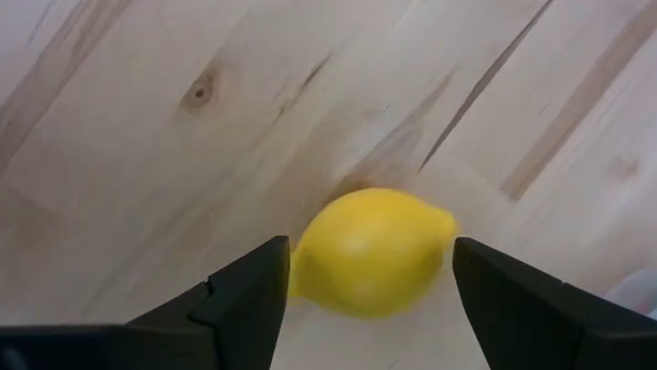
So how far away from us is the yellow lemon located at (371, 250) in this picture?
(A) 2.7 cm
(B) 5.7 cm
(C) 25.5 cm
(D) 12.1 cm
D
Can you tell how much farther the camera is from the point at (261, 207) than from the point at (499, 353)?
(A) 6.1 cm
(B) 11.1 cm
A
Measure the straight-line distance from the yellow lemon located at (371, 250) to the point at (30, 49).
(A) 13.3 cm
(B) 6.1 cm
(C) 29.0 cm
A
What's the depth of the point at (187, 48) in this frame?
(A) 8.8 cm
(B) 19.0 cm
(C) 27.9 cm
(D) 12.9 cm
D
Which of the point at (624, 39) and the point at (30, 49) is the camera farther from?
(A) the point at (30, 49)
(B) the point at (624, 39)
B
